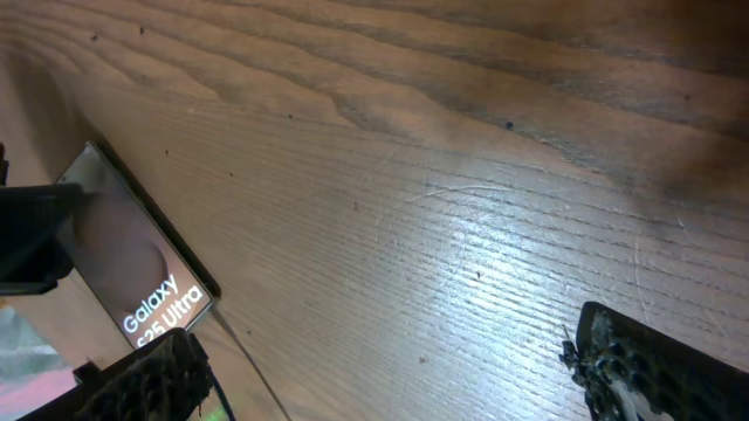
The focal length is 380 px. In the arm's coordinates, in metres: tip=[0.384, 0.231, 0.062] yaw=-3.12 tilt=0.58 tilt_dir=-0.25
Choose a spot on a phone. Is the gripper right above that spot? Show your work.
Phone: pixel (118, 239)
Where the gripper would land: (466, 254)
Gap right in the image: about -0.274 m
Gap up in the image: about -0.046 m (measured in the arm's xy plane; from this camera angle, the point appears above the landing spot)
Image right, in the arm's axes = (cos(yaw), sin(yaw)) = (cos(-3.12), sin(-3.12)) = (-1.000, -0.022)
Image up, in the arm's axes = (-sin(yaw), cos(yaw)) = (0.022, -1.000)
Move = gap right * image right + gap up * image up = -0.274 * (-1.000, -0.022) + (-0.046) * (0.022, -1.000) = (0.273, 0.052) m
New position = tip + move = (0.384, 0.231) + (0.273, 0.052) = (0.657, 0.283) m
Distance to move = sqrt(0.273^2 + 0.052^2) = 0.278 m
Lined up (within 0.02 m)? 0.278 >= 0.02, so no
